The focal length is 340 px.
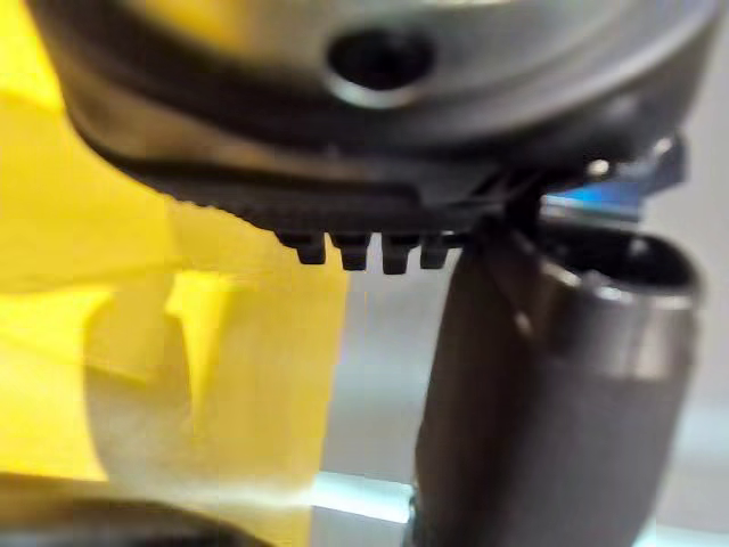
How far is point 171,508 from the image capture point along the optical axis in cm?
14.5

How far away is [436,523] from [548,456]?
3.3cm

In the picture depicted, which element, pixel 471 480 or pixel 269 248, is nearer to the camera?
pixel 471 480

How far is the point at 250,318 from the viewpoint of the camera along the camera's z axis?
0.672 feet

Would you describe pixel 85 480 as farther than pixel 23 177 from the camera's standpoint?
Yes

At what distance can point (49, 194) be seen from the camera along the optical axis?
101 mm

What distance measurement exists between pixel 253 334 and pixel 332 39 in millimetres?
191

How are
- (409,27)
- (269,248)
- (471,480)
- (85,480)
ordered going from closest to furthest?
1. (409,27)
2. (471,480)
3. (85,480)
4. (269,248)

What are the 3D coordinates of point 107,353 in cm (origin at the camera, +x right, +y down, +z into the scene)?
(-9.8, 2.2, 12.4)

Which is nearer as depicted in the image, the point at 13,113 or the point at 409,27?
the point at 409,27

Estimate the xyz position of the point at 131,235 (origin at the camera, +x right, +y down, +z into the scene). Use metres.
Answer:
(-0.092, -0.022, 0.128)

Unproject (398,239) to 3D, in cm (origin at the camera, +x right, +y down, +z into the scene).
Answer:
(0.5, -1.5, 9.3)

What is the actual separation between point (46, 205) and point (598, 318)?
0.142 m

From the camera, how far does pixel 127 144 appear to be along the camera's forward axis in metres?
0.051

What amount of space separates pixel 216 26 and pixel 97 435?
14.3cm

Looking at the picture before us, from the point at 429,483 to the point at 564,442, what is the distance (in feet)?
0.112

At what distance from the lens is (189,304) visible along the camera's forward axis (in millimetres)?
159

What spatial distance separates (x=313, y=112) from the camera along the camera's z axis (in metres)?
0.046

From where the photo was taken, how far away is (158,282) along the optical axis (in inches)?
5.58

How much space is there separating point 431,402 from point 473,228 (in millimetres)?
39

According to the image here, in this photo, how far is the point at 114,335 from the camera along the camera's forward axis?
4.95 inches

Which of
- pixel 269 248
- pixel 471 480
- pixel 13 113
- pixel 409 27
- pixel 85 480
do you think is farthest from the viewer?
pixel 269 248

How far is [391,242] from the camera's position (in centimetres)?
9.5
